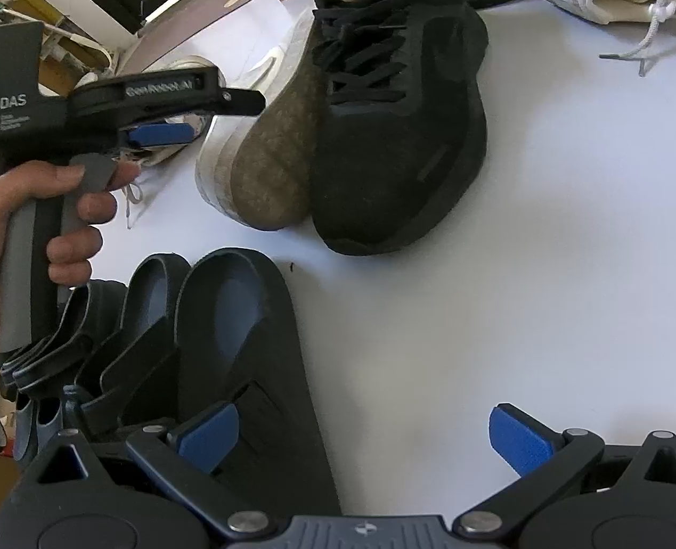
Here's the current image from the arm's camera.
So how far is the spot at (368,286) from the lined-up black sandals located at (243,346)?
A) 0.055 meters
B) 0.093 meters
B
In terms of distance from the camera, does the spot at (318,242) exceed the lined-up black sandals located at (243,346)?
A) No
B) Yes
B
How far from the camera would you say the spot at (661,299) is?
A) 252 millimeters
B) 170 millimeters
B
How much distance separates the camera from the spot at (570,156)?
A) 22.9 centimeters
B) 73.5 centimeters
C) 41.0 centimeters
A
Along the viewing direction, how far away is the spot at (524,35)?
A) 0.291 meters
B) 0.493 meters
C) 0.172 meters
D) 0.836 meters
A
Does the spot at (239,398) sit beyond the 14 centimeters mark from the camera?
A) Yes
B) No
A
